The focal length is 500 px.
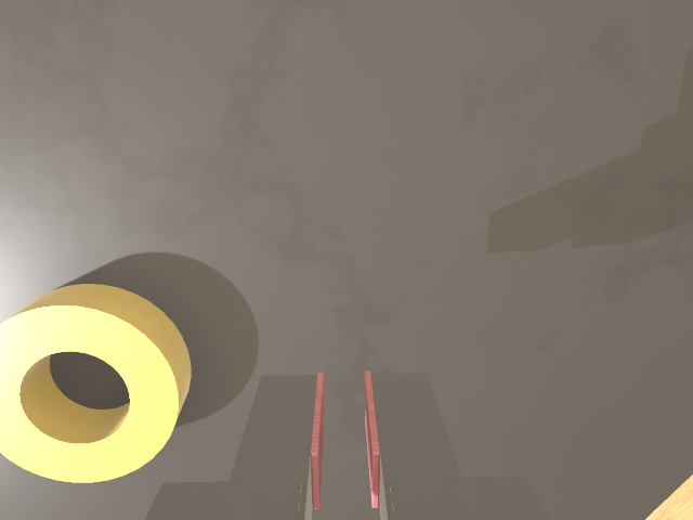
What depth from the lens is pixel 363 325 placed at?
0.579ft

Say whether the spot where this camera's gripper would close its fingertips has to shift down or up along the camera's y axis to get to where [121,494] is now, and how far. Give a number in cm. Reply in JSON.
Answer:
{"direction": "down", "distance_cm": 5.4}

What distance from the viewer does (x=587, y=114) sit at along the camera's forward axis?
162 millimetres

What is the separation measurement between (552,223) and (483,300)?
0.115ft

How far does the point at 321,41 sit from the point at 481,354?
119mm

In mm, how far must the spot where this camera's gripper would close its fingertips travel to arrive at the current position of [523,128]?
102

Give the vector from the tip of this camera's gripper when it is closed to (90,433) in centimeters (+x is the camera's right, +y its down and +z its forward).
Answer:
(-8.2, 2.3, 3.8)

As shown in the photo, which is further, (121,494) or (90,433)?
(121,494)

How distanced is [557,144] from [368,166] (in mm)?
62

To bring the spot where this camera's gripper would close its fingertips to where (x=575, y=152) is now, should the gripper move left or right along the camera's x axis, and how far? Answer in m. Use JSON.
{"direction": "right", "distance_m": 0.076}

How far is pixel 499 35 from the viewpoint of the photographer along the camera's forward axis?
0.502 ft

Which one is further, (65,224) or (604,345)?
(604,345)

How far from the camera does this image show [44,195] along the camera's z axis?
0.507ft

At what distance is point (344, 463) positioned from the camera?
7.55 inches

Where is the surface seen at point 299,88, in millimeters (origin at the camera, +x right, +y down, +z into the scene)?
(-14, -52, 152)

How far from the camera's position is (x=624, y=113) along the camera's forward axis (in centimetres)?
16.3

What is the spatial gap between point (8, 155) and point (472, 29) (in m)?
0.144

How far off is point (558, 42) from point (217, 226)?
0.121 m

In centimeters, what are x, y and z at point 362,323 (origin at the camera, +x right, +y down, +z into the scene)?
(0.5, 2.2, 17.6)

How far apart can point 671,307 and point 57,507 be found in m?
0.238

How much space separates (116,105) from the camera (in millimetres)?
149

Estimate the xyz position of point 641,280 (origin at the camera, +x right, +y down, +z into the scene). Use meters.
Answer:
(0.106, 0.007, 0.181)

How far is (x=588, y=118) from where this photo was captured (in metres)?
0.163

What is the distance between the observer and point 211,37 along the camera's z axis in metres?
0.146
